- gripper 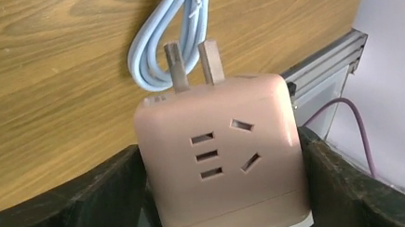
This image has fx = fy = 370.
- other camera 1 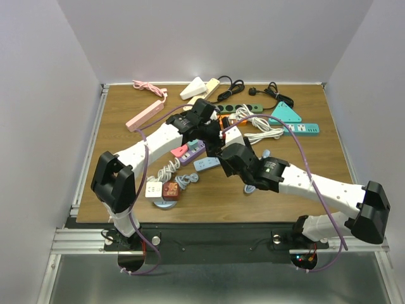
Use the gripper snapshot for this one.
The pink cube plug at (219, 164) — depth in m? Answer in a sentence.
I'd say 0.126 m.
